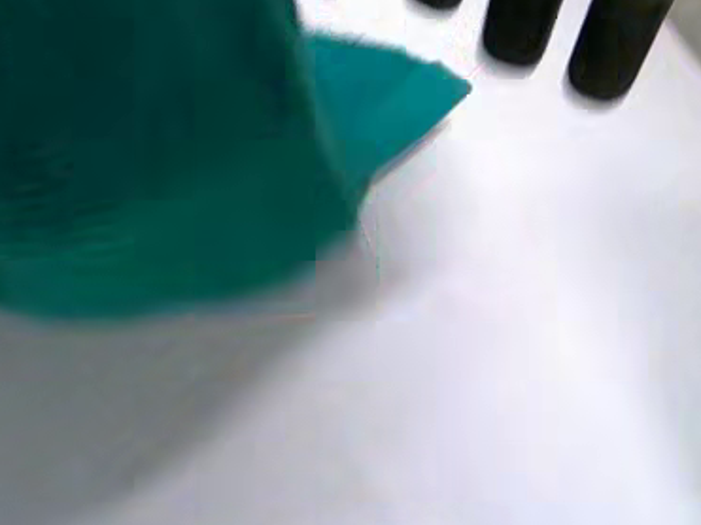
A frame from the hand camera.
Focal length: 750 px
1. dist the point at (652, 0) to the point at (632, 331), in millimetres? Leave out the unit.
229
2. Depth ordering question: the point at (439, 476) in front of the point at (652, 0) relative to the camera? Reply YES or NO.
NO
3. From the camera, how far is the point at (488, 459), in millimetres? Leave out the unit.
237
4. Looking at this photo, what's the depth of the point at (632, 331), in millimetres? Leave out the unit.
327
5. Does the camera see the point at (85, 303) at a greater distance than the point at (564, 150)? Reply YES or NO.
NO
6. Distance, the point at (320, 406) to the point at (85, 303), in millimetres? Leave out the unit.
70
